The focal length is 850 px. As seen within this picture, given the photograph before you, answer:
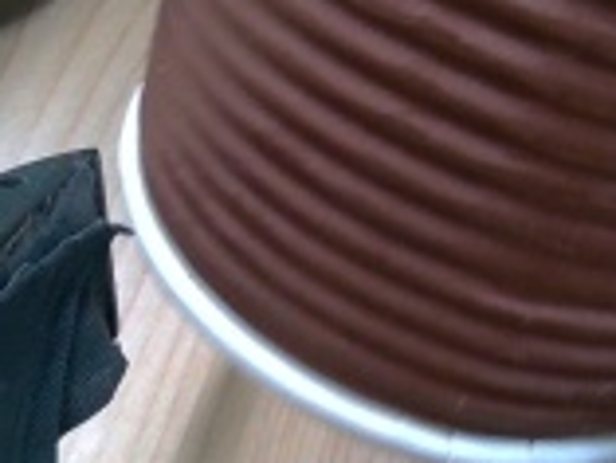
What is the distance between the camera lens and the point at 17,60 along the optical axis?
0.652 feet

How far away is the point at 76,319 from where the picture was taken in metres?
0.090

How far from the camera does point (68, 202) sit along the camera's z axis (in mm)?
90

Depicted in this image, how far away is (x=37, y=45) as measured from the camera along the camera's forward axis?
0.202 m

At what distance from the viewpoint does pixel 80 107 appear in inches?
7.76

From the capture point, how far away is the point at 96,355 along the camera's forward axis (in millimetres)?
94

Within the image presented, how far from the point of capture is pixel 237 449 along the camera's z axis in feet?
0.564

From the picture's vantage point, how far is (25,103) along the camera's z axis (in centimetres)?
19.5

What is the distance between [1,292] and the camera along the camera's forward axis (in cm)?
7.8
